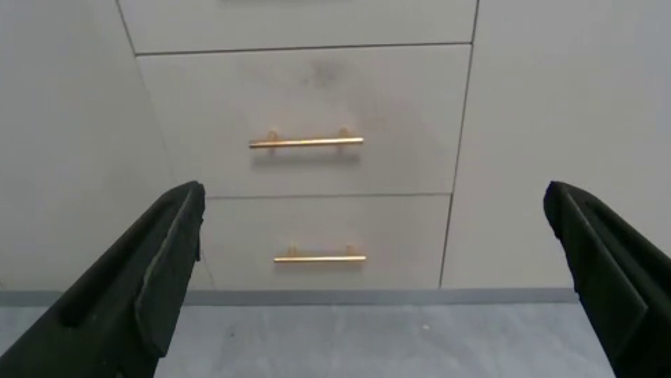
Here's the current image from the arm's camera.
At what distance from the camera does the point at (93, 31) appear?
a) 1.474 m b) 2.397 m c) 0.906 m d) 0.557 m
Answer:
d
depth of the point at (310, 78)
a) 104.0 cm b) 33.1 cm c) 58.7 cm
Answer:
c
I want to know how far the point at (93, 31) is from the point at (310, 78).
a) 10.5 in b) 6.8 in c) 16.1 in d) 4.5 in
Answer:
a
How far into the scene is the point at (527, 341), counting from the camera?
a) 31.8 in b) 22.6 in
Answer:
a
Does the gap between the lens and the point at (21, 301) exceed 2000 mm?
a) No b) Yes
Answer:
a
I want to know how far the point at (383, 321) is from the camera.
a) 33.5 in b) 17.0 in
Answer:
a
